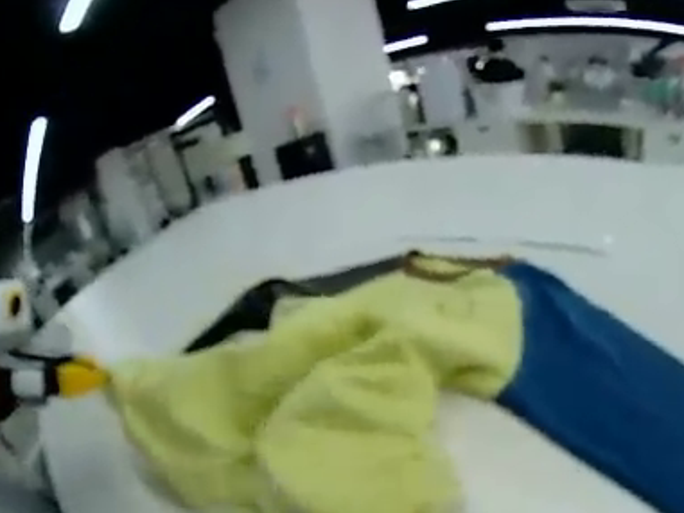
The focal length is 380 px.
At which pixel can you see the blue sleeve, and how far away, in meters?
(677, 443), 0.140 meters

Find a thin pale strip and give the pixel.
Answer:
(552, 244)

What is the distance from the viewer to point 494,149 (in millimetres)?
2230

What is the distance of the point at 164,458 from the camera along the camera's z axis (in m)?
0.211

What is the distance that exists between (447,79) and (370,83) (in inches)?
39.25

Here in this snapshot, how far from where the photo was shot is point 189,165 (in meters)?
6.017

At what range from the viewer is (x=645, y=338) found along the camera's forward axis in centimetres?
23.2

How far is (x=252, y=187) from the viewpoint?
3.690 m

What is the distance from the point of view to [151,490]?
0.257m

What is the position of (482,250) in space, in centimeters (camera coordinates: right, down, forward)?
(17.6, -1.2, 46.0)

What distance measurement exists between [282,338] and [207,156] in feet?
20.503

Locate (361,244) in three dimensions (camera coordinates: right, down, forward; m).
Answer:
(0.030, -0.018, 0.596)

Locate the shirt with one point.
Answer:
(318,408)

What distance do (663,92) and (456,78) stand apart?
13.096ft

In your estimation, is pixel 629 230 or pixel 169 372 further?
pixel 629 230

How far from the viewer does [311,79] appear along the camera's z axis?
2.712 metres

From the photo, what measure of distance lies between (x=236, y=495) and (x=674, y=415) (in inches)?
11.86

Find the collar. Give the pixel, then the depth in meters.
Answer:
(444, 266), 0.430 meters

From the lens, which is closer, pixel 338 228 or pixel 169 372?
pixel 169 372

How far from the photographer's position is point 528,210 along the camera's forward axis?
55.5 centimetres

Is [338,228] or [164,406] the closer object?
[164,406]
